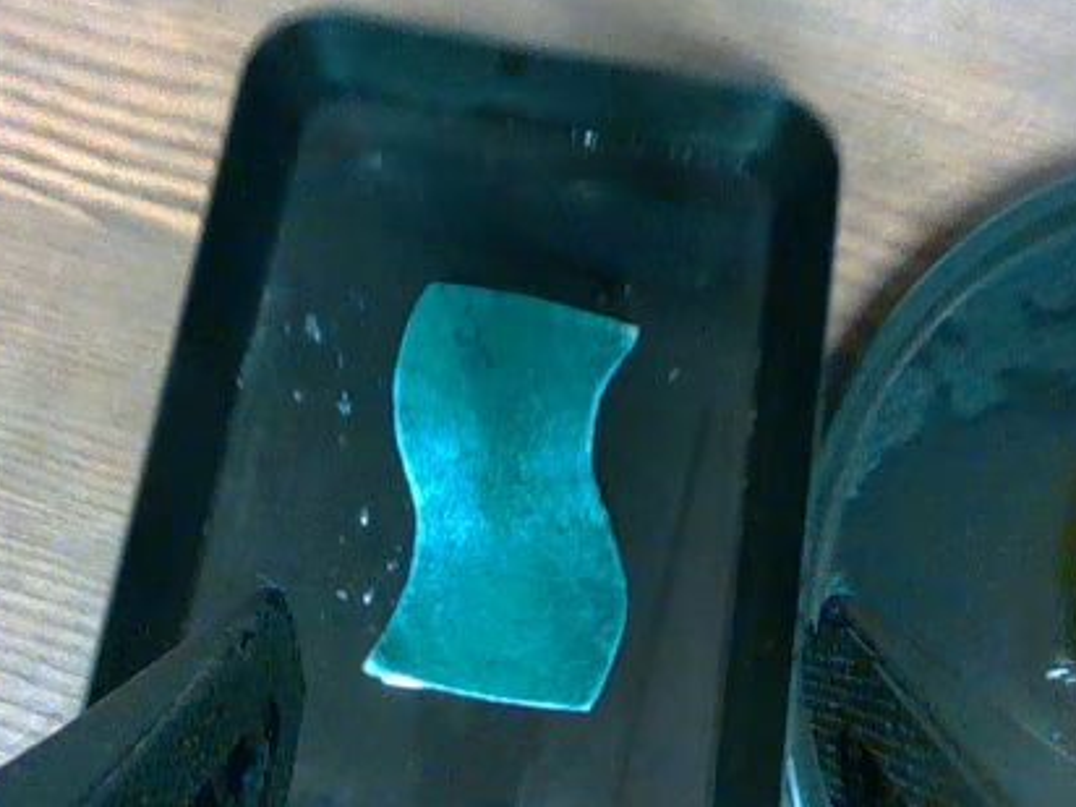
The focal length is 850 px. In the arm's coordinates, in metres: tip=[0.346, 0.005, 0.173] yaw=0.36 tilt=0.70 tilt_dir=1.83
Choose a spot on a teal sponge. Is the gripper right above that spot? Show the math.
Teal sponge: at (505, 494)
Spot straight below the gripper: (504, 580)
Offset right in the picture ≈ 0.000 m
Offset up in the picture ≈ 0.023 m
Picture right, in the arm's axes = (cos(yaw), sin(yaw)) = (cos(0.36), sin(0.36)) = (0.936, 0.352)
Picture up, in the arm's axes = (-sin(yaw), cos(yaw)) = (-0.352, 0.936)
Move = offset right × picture right + offset up × picture up = 0.000 × (0.936, 0.352) + 0.023 × (-0.352, 0.936) = (-0.008, 0.022) m
Goal = tip + move = (0.346, 0.005) + (-0.008, 0.022) = (0.338, 0.027) m
Distance to move = √((-0.008)² + 0.022²) = 0.023 m
Lined up (within 0.02 m)? 0.023 ≥ 0.02, so no
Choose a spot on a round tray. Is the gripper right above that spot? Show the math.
Round tray: at (967, 390)
Spot straight below the gripper: (504, 580)
Offset right in the picture ≈ 0.158 m
Offset up in the picture ≈ 0.061 m
Picture right, in the arm's axes = (cos(yaw), sin(yaw)) = (cos(0.36), sin(0.36)) = (0.936, 0.352)
Picture up, in the arm's axes = (-sin(yaw), cos(yaw)) = (-0.352, 0.936)
Move = offset right × picture right + offset up × picture up = 0.158 × (0.936, 0.352) + 0.061 × (-0.352, 0.936) = (0.126, 0.113) m
Goal = tip + move = (0.346, 0.005) + (0.126, 0.113) = (0.472, 0.118) m
Distance to move = √(0.126² + 0.113²) = 0.169 m
Lined up (within 0.02 m)? 0.169 ≥ 0.02, so no
